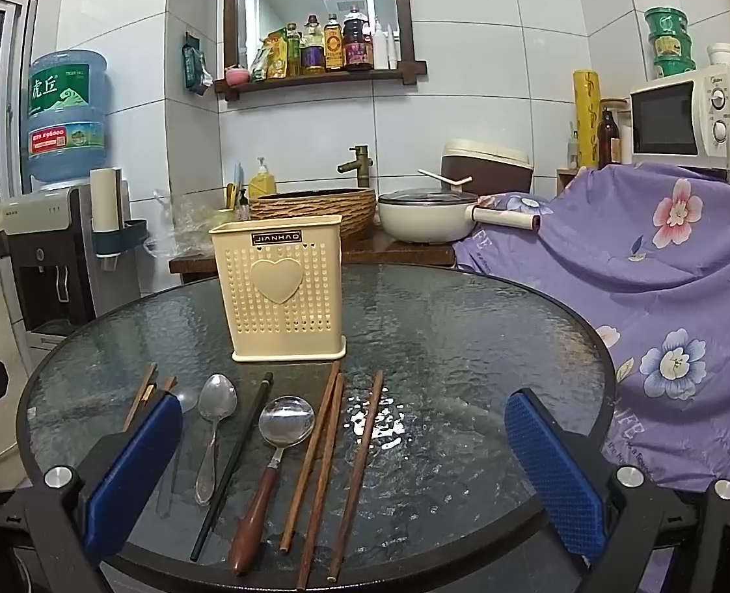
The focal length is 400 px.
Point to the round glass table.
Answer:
(472,324)

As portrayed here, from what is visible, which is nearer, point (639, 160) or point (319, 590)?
point (319, 590)

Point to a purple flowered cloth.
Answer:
[699, 311]

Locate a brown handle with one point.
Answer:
(253, 528)

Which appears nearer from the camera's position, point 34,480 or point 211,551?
point 211,551

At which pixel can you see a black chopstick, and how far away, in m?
(228, 471), 0.273 m

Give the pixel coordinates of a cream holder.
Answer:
(285, 291)

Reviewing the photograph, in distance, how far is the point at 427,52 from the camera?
1265 millimetres

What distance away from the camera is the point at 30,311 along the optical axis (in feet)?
2.984

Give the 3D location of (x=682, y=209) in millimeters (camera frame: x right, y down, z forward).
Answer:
(700, -176, 657)

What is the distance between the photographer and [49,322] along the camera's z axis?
3.127 ft

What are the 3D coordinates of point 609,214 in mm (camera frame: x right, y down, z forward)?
(667, -211, 929)

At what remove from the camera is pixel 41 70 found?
2.322 feet

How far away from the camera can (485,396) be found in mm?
370

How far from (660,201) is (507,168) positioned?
511mm

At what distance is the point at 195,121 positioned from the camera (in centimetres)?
118.7

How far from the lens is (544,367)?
16.18 inches

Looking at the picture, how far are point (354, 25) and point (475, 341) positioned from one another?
1194 millimetres

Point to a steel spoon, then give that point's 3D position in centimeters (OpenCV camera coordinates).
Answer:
(215,409), at (-13.7, 10.6, 34.3)

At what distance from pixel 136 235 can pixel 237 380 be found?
2.651 ft

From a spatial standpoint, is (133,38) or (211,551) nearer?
(211,551)

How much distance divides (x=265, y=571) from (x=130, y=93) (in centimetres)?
129.2

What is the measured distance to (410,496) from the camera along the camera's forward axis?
252 mm
